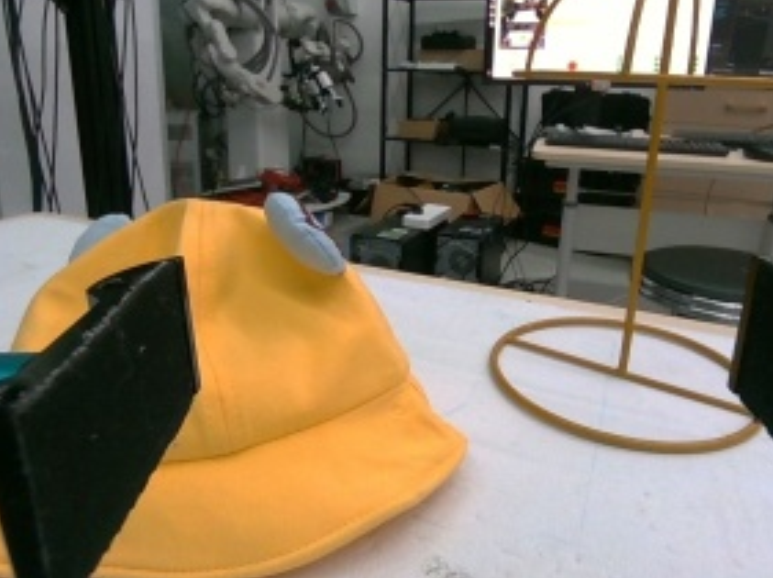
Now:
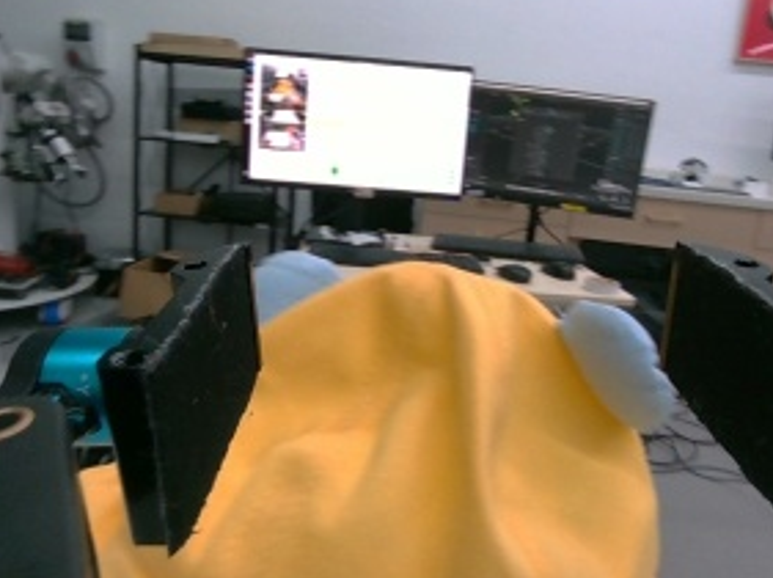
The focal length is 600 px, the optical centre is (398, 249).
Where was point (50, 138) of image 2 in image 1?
[316, 73]
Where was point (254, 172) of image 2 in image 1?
[496, 72]
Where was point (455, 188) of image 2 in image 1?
[699, 76]
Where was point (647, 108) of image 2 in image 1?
out of view
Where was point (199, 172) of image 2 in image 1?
[436, 102]
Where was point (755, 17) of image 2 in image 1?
out of view
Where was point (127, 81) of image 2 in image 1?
[376, 19]
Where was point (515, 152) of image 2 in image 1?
[771, 34]
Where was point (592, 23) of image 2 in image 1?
out of view
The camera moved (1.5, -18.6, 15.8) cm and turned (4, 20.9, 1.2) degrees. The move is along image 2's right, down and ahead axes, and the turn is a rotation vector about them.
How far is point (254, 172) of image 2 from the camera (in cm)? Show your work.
In image 1: (496, 72)
Lens distortion: small
Without the rotation = (496, 72) rotated by (-4, -20.9, -1.2) degrees = (271, 116)
Parallax in y = 116 − 172 = -56 px
Pixels from centre = 116 − 249 = -133 px
Depth = (focal length × move down − pixels from centre × move ahead) / parallax = (600 × (-18.6) − (-133) × 15.8) / (-56) = (-11160 − (-2101.4)) / (-56) = -9058.6 / (-56) = 161.8 cm
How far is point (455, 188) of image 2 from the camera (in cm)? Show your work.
In image 1: (699, 76)
Lens distortion: small
Without the rotation = (699, 76) rotated by (-4, -20.9, -1.2) degrees = (453, 132)
Parallax in y = 132 − 188 = -56 px
Pixels from centre = 132 − 249 = -117 px
Depth = (focal length × move down − pixels from centre × move ahead) / parallax = (600 × (-18.6) − (-117) × 15.8) / (-56) = (-11160 − (-1848.6)) / (-56) = -9311.4 / (-56) = 166.3 cm
